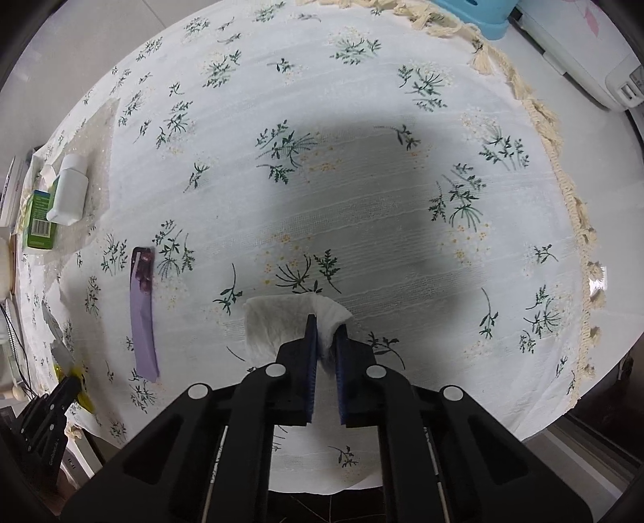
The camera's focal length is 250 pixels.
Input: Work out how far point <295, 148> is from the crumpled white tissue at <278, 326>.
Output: 0.106m.
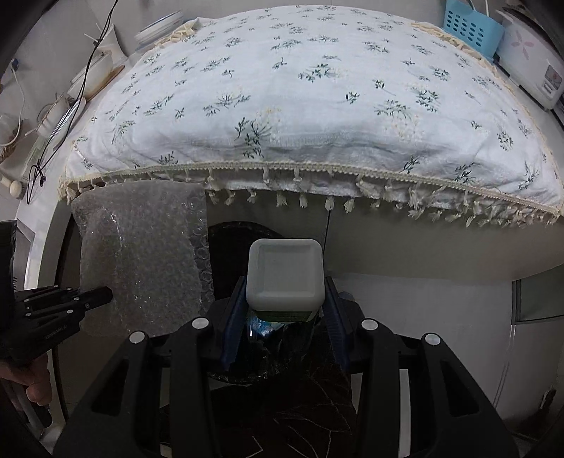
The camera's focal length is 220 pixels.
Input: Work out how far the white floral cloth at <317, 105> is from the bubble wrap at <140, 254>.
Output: 0.214m.
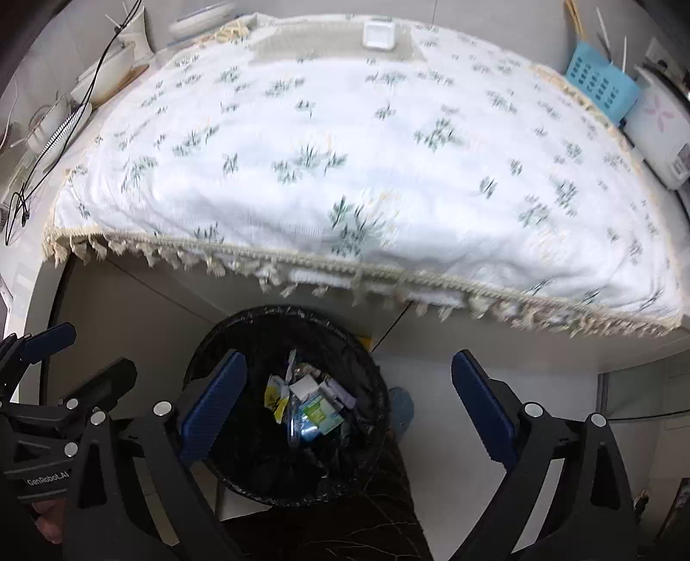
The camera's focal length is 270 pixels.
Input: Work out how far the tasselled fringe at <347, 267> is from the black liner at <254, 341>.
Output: 0.284m.
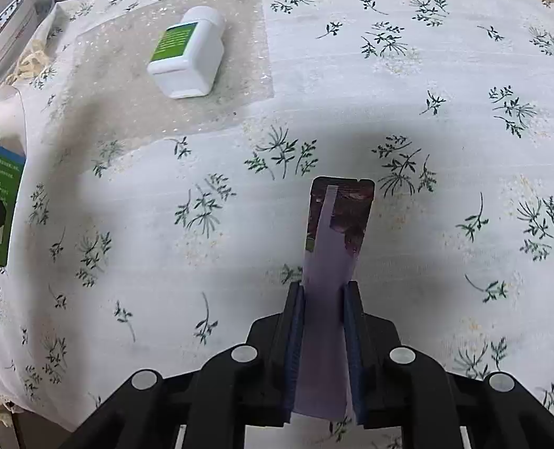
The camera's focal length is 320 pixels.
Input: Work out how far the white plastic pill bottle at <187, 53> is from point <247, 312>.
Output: 0.168m.
